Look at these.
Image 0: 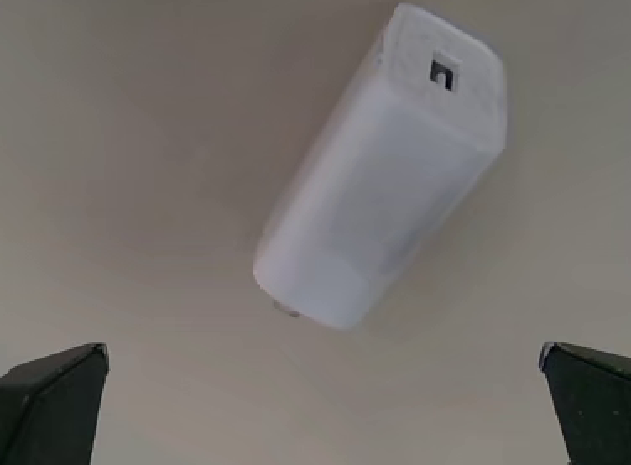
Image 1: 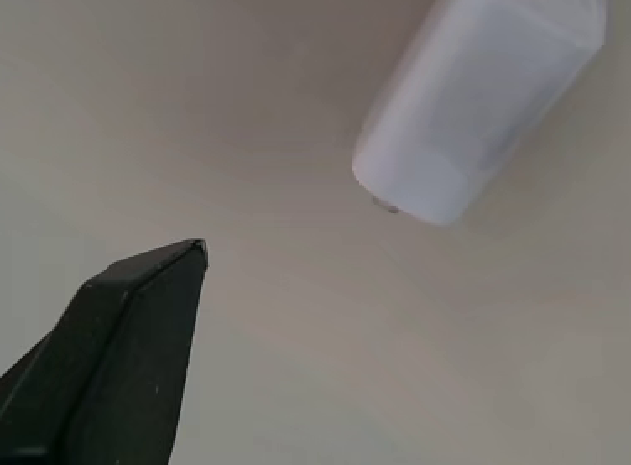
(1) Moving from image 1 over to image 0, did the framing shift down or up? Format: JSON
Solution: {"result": "up"}
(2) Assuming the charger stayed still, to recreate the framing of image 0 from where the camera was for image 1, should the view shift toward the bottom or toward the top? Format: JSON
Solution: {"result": "toward the top"}
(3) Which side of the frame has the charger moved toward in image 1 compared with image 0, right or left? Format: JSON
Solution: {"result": "right"}
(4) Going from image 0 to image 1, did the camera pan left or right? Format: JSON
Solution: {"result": "left"}
